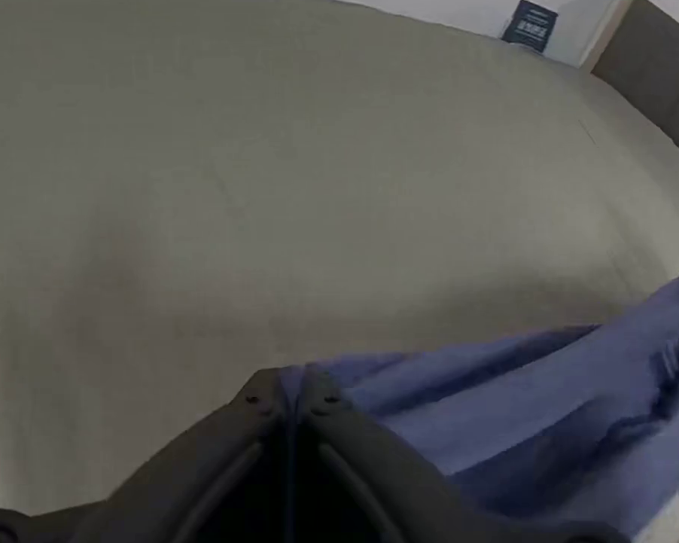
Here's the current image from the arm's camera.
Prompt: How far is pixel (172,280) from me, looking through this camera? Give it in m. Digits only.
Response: 0.300

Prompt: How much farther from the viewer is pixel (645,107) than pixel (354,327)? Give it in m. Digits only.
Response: 0.632

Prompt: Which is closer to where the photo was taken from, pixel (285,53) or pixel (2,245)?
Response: pixel (2,245)

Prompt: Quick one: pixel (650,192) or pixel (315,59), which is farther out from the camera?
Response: pixel (650,192)

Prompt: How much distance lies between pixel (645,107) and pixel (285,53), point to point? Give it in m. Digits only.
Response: 1.054

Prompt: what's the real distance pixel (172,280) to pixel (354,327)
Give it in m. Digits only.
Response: 0.143

